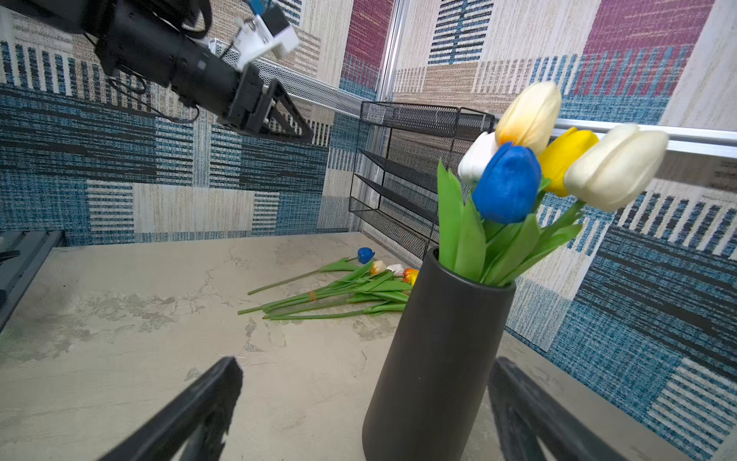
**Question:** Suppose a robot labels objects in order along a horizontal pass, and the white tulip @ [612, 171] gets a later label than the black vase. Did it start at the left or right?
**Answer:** Left

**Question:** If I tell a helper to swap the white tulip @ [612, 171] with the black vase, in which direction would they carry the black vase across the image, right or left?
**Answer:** Right

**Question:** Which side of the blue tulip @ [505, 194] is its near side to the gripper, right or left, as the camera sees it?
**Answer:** Left

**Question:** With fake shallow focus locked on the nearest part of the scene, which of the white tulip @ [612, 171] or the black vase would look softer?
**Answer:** The black vase

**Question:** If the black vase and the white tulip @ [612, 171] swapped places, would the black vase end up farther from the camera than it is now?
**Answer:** No

